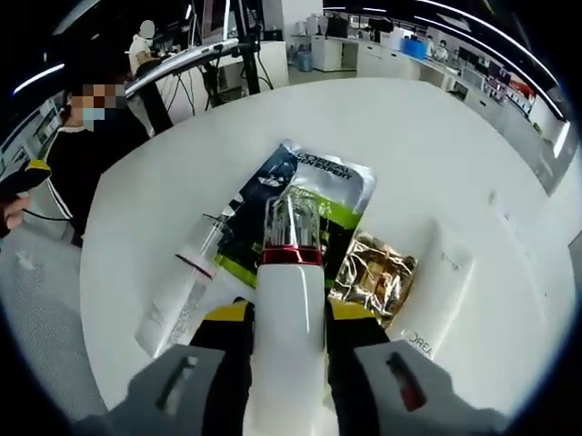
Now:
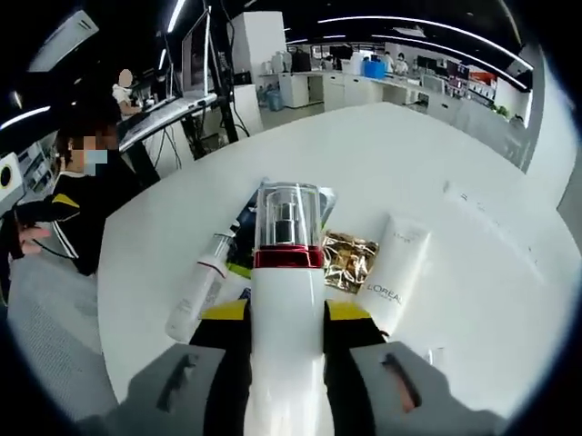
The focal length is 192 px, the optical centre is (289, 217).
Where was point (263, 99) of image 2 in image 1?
[292, 58]
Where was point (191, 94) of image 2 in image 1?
[210, 39]
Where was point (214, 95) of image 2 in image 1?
[234, 40]
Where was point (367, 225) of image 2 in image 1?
[410, 234]
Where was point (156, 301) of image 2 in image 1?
[134, 288]
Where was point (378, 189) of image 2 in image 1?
[424, 183]
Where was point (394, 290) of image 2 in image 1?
[427, 338]
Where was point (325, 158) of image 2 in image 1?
[362, 128]
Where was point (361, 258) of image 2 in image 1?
[395, 278]
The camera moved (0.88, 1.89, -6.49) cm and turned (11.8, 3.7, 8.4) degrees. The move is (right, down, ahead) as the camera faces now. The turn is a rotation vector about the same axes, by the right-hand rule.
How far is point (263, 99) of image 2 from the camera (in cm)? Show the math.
Same point in image 1: (292, 58)
Lens distortion: too large to triangulate
Estimated depth ≈ 320.2 cm
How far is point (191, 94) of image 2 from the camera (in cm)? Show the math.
Same point in image 1: (210, 39)
Lens distortion: too large to triangulate
Estimated depth ≈ 41.8 cm
